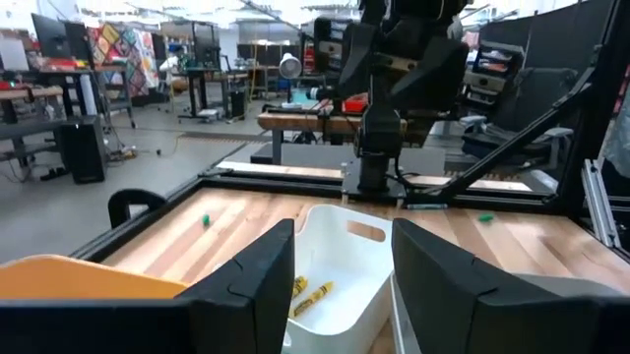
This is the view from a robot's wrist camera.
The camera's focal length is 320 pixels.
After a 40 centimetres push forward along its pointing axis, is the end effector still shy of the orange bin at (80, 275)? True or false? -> false
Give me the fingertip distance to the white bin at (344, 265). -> 32.2 centimetres
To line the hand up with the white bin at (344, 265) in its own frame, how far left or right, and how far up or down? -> right 2.4 centimetres / down 19.3 centimetres
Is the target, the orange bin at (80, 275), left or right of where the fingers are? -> left
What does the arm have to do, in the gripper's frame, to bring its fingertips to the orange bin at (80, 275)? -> left 23.2 centimetres / down 13.0 centimetres / forward 14.9 centimetres
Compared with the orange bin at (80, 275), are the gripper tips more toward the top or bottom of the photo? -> top
